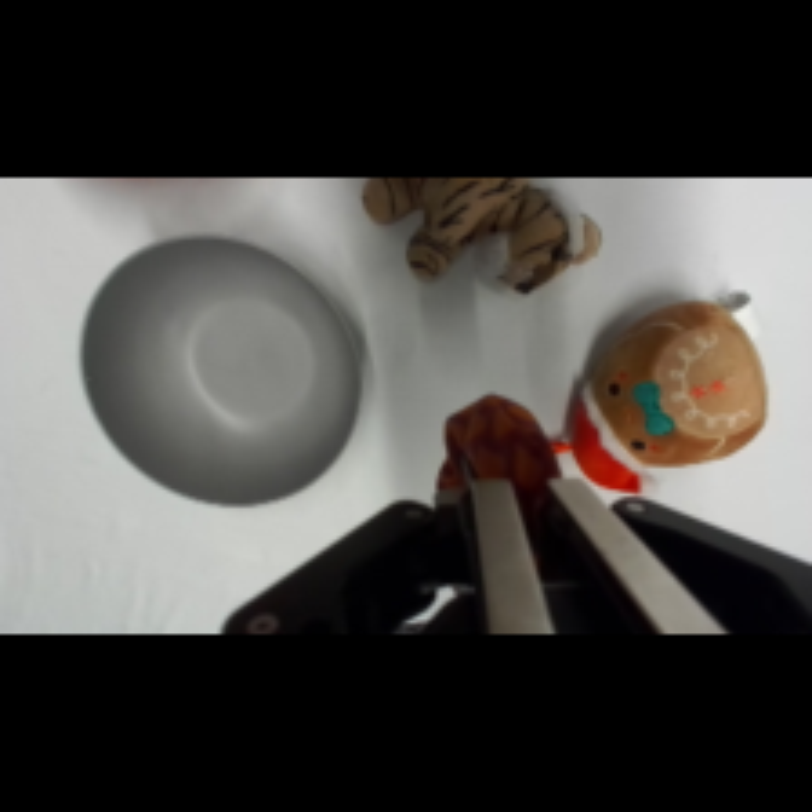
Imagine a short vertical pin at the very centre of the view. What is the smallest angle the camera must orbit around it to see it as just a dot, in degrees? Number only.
17
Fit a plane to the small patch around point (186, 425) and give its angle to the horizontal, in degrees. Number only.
51
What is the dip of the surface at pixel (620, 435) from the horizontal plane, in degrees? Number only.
46
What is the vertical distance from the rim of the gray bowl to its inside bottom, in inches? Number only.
2.2
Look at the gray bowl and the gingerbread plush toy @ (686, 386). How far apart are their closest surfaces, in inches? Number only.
6.1
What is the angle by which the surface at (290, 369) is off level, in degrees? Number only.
1
